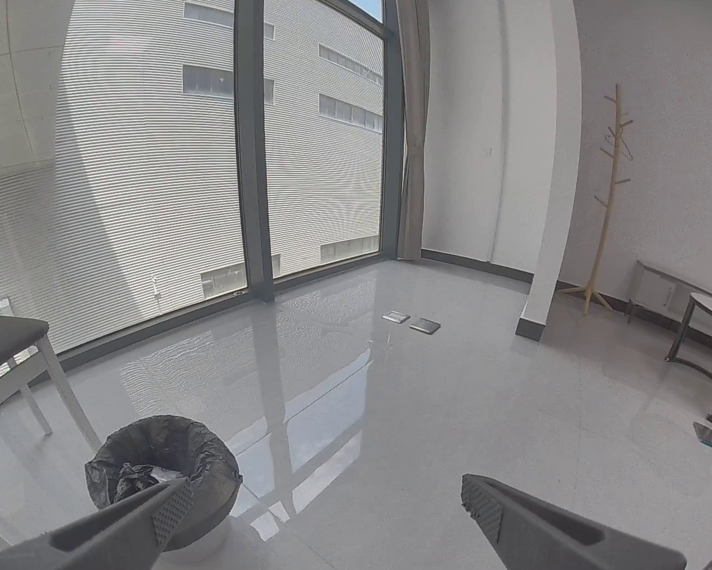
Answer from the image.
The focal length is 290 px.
(1) Distance, the surface at (432, 388) to the surface at (581, 266)? Report lengths in metres.
Solution: 2.00 m
(2) If you measured from the camera, would the surface at (543, 117) or the surface at (301, 369) be closer?
Solution: the surface at (301, 369)
(3) Which is the more faraway one, the surface at (432, 388) or the surface at (238, 318)?
Solution: the surface at (238, 318)
(4) Find the depth of the surface at (581, 266). Report lengths in metres.
Solution: 2.06 m
